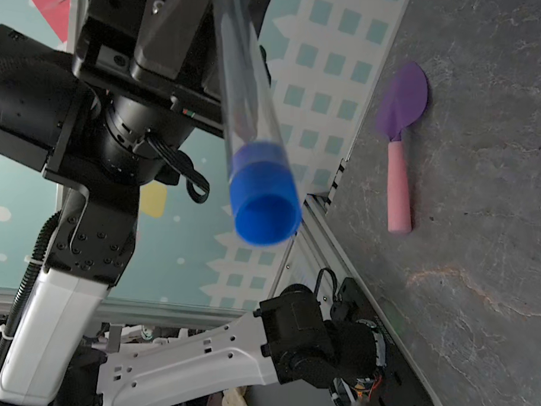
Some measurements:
(1) Camera-to-surface at x=50, y=382 range? Answer in a sentence.
Solution: The camera is 33.4 centimetres from the surface at x=50, y=382.
(2) distance the surface at x=121, y=374 and the surface at x=486, y=46
Tell me briefly.
Solution: 49.3 centimetres
(3) Relative to the camera, is the surface at x=360, y=163 nearer than the surface at x=486, y=46?
Solution: No.
(4) Length of the straight line joining the surface at x=50, y=382 and the surface at x=381, y=165? Tell me briefly.
Solution: Approximately 45.3 centimetres.
